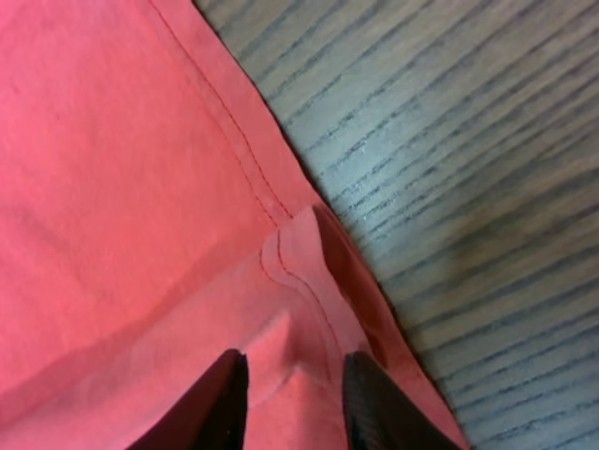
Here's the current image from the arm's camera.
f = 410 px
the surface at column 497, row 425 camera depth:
12.5 cm
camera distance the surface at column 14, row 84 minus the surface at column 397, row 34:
4.4 cm
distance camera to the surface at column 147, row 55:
14.9 cm
